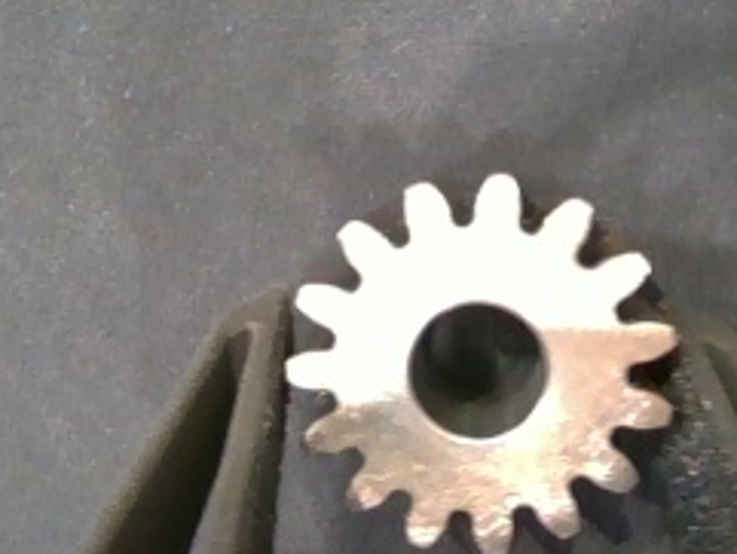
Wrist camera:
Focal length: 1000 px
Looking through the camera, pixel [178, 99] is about 131 mm away.
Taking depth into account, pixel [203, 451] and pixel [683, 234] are 67 mm apart.
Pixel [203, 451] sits 100 mm from the camera.
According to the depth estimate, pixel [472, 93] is 127 mm from the camera.
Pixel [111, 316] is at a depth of 136 mm.
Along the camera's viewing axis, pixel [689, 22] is 123 mm out.
